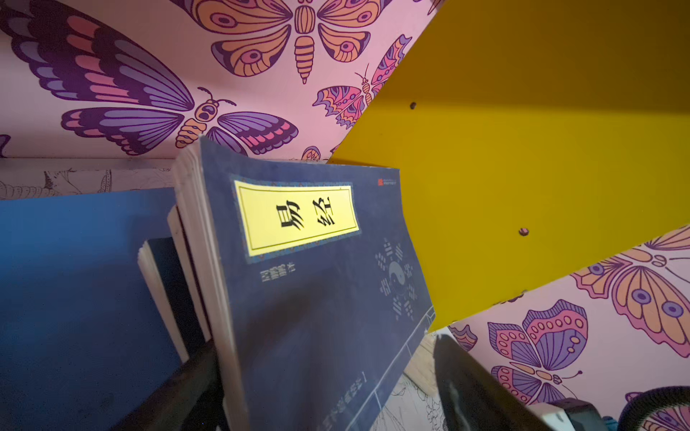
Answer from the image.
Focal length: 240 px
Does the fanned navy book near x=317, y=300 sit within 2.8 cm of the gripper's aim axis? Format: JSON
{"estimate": true}

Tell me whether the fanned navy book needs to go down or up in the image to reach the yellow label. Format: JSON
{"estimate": "up"}

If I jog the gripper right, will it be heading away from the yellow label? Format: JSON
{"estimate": true}

